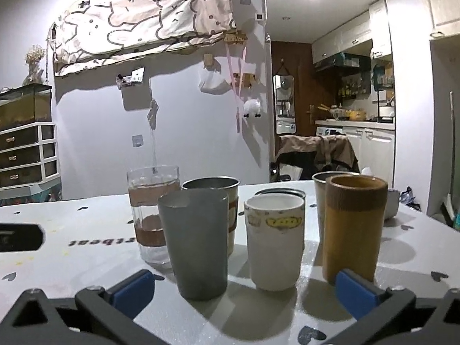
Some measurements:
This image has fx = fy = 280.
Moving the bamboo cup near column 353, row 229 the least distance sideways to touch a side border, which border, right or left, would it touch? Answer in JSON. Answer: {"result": "right"}
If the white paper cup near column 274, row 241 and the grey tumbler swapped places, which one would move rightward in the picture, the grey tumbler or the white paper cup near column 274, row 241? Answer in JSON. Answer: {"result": "the grey tumbler"}
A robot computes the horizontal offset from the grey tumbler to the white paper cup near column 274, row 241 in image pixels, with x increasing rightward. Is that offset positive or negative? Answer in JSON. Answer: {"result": "positive"}
